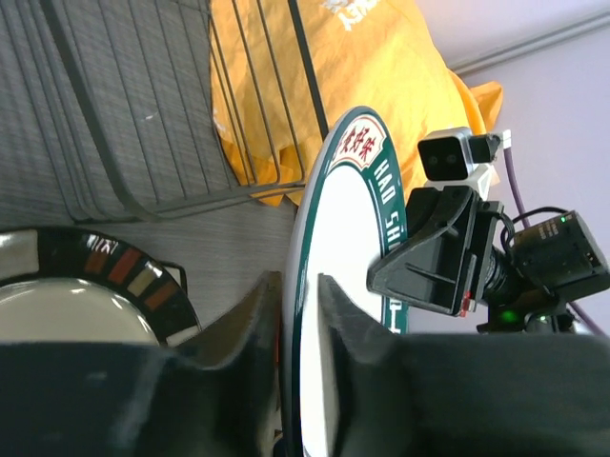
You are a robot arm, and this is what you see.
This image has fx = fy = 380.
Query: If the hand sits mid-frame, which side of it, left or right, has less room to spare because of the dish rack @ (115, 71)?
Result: left
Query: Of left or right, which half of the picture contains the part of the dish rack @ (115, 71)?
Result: left
